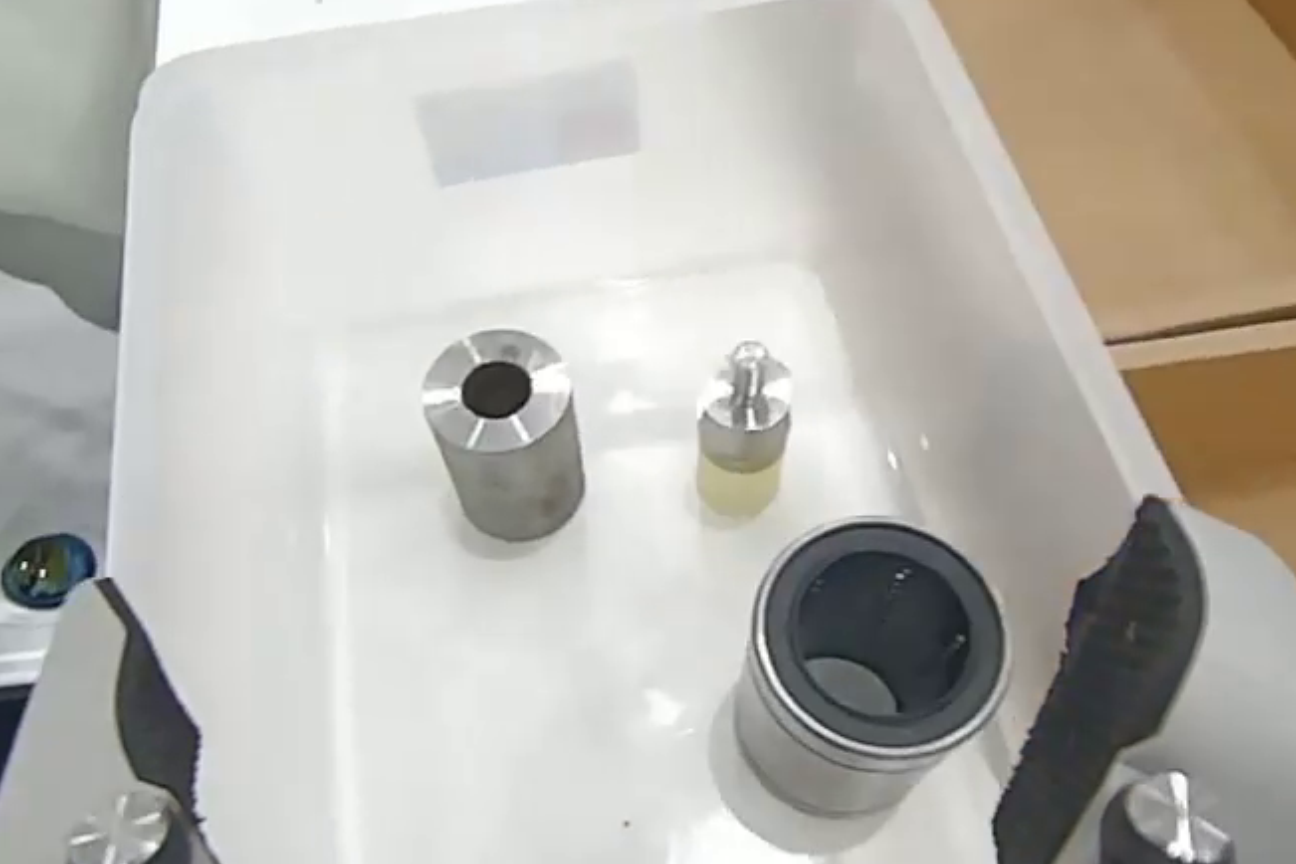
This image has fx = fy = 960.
**How big is the silver cylinder along its longest side?**
Taking its longest dimension, the silver cylinder measures about 5.8 cm.

**What distance separates the silver cylinder at column 502, row 432 from the small stud at column 739, row 432?**
The actual distance between the silver cylinder and the small stud is close to 5.8 cm.

**For a 1.4 cm opening, is the silver cylinder narrow enough? True or false?**
False.

**How far away from the viewer does the tray sit?**
The photo places the tray at a depth of 23.3 cm.

**Depth estimate for the small stud, please.**
From where the picture was taken, the small stud is about 24.0 cm away.

